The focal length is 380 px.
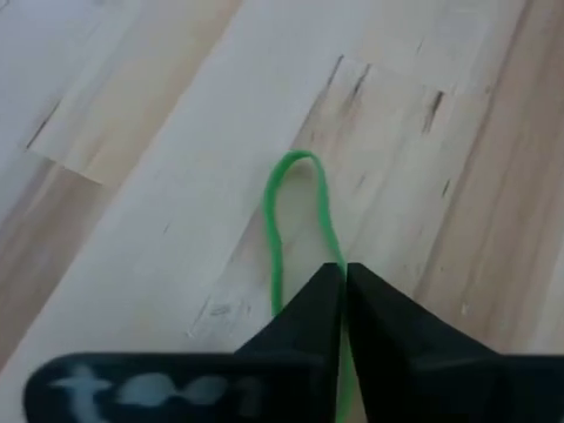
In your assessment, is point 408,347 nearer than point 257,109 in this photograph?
Yes

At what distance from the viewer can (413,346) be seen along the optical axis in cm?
6.0

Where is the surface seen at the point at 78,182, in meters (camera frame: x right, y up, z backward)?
(-0.063, 0.009, -0.124)

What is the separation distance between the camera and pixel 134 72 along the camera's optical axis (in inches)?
5.24

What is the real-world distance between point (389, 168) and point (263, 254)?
4.5 centimetres

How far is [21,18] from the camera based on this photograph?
14.6 centimetres

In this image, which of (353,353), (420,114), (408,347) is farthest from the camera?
(420,114)

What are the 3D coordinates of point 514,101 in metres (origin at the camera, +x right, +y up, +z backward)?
(0.072, 0.034, -0.113)

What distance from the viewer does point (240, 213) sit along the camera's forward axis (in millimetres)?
114

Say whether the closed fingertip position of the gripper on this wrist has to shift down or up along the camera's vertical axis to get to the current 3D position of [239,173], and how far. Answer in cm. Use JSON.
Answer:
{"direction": "up", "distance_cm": 3.2}

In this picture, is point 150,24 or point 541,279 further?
point 150,24

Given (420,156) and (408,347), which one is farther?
(420,156)

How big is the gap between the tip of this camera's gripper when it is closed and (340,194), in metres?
0.026

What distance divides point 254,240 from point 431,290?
51 mm

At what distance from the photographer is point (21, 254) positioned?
0.119 meters

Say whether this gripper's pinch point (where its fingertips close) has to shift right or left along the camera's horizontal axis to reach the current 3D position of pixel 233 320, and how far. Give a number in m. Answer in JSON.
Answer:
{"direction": "left", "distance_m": 0.032}

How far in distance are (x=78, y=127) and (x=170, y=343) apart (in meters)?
0.077

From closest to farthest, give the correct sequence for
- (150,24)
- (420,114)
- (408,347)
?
(408,347), (420,114), (150,24)

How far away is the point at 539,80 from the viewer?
11.4cm

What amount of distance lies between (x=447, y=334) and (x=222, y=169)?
0.080 metres

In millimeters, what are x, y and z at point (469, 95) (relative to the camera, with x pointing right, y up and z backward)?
(59, 37, -116)

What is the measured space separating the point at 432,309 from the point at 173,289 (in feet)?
0.237

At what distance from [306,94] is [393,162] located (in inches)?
1.41

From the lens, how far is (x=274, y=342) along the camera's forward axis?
0.063 m

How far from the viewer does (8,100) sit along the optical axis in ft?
0.446

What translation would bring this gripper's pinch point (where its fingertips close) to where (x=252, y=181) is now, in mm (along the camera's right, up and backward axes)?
(-28, 29, -8)

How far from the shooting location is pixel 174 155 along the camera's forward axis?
0.400ft
